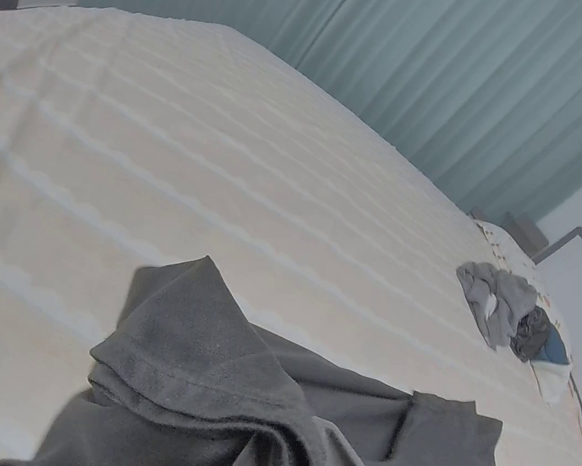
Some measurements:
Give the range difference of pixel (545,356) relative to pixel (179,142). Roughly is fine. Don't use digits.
Twenty centimetres
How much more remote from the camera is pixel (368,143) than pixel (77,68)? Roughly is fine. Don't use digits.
Sixty-one centimetres
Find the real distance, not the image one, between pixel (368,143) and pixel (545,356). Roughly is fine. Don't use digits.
Eighty-three centimetres
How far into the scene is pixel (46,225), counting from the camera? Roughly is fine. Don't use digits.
Seventeen centimetres
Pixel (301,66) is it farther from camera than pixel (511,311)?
Yes
